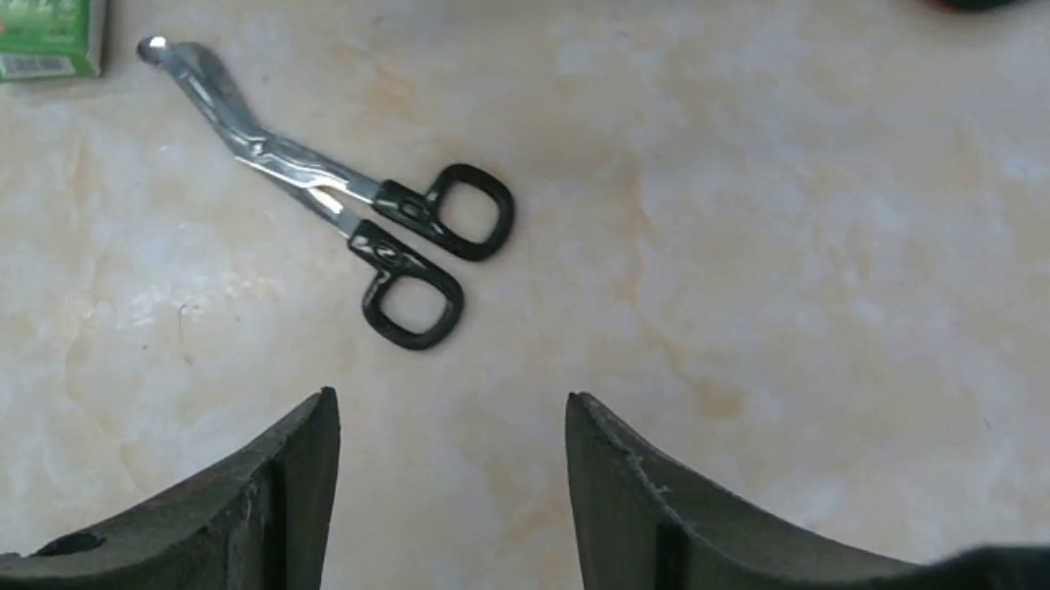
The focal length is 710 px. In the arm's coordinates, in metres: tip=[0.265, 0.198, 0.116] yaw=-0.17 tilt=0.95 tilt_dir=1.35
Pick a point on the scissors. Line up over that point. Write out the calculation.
Scissors: at (294, 162)
Spot straight below the gripper: (432, 395)
Gap right in the picture ≈ -0.051 m
Gap up in the picture ≈ 0.082 m
Picture right, in the arm's axes = (cos(yaw), sin(yaw)) = (cos(-0.17), sin(-0.17)) = (0.986, -0.169)
Picture up, in the arm's axes = (-sin(yaw), cos(yaw)) = (0.169, 0.986)
Move = gap right × picture right + gap up × picture up = -0.051 × (0.986, -0.169) + 0.082 × (0.169, 0.986) = (-0.036, 0.089) m
Target = tip + move = (0.265, 0.198) + (-0.036, 0.089) = (0.229, 0.287) m
Length of the move = √((-0.036)² + 0.089²) = 0.096 m
Lined up before the move (within 0.02 m)? 0.096 ≥ 0.02, so no
